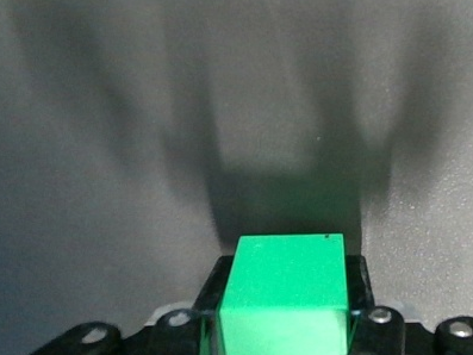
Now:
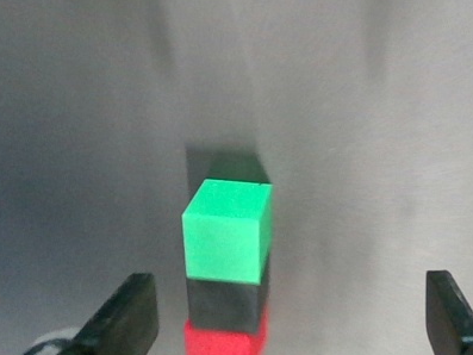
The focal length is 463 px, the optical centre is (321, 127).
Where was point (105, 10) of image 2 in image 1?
[79, 6]
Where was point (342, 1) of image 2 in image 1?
out of view
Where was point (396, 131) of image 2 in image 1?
out of view
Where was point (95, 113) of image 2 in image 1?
[73, 154]
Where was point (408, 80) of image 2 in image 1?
out of view
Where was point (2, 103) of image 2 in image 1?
out of view
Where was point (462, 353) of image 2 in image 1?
on the gripper
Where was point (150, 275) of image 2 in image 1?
on the gripper
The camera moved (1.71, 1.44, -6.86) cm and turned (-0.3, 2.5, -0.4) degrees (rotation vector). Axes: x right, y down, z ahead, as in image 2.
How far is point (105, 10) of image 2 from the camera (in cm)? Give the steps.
In image 1: (79, 6)
Lens distortion: small
Without the rotation = (79, 6) rotated by (0.3, -2.5, 0.4) degrees = (53, -1)
Disparity in x = 53 - 105 = -52 px
Pixels from centre = 53 - 321 = -268 px
Depth = (focal length * move right - pixels from centre * move ahead) / disparity = (463 * 1.71 - (-268) * (-6.86)) / (-52) = (791.73 - 1838.48) / (-52) = -1046.75 / (-52) = 20.1 cm
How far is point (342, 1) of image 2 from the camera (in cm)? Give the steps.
In image 1: out of view, so can't triangulate
Estimated depth ~ 19.3 cm
